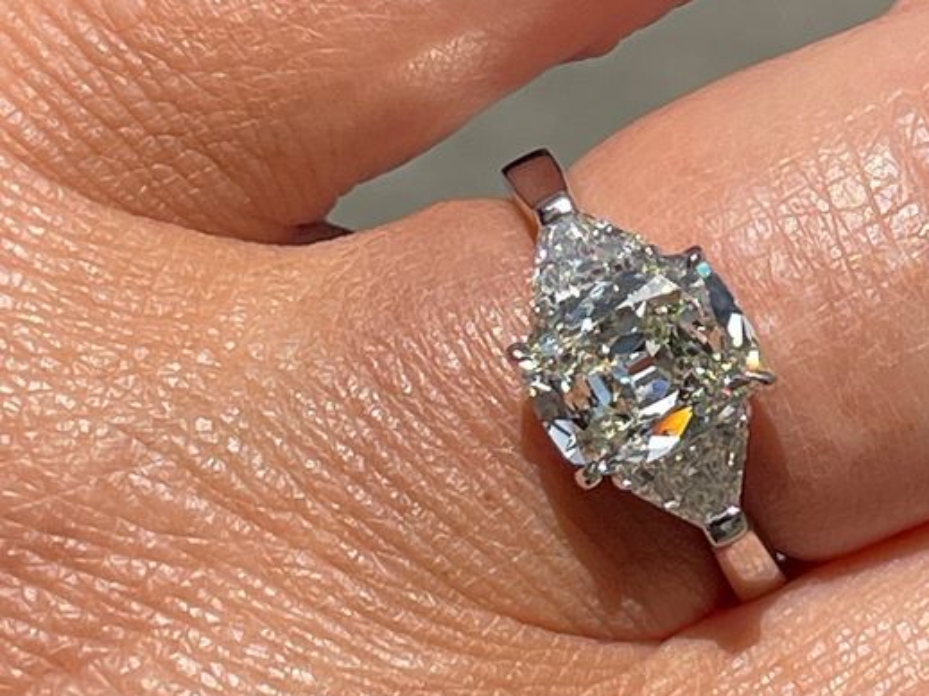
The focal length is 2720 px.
### Figure out the length of the diamond ring seen at (641, 368).
2.0 cm

